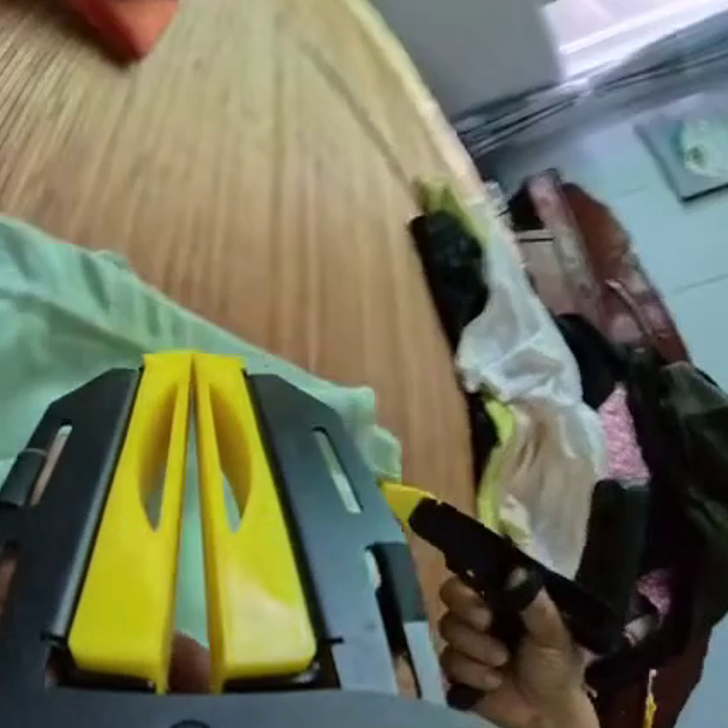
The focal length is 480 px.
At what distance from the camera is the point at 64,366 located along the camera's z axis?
121 millimetres

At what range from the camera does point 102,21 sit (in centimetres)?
17.6

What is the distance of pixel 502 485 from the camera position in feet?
2.04

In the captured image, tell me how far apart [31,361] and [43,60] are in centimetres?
14.1

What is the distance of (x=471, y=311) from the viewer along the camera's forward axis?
2.066 feet

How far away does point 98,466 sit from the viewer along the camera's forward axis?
76mm

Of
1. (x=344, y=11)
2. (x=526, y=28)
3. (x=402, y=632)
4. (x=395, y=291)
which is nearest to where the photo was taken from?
(x=402, y=632)

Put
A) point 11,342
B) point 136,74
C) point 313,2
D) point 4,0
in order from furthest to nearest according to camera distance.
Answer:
point 313,2, point 136,74, point 4,0, point 11,342

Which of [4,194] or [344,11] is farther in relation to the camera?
[344,11]

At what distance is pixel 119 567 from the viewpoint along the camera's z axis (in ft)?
0.21

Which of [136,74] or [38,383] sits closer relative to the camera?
[38,383]

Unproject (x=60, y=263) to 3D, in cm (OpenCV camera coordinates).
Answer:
(-8.8, -3.1, 12.2)

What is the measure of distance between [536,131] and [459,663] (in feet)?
8.06

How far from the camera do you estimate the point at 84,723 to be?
0.129ft

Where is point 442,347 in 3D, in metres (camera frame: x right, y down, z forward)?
(0.092, -0.019, 0.580)

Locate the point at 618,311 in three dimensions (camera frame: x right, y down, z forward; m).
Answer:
(0.997, -0.193, 1.812)

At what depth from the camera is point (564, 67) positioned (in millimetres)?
1961

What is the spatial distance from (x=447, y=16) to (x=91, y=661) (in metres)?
2.21

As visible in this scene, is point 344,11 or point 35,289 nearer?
point 35,289

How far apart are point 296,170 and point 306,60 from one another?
208mm

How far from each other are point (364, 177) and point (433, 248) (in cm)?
13.2

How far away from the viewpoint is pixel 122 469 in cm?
7.9
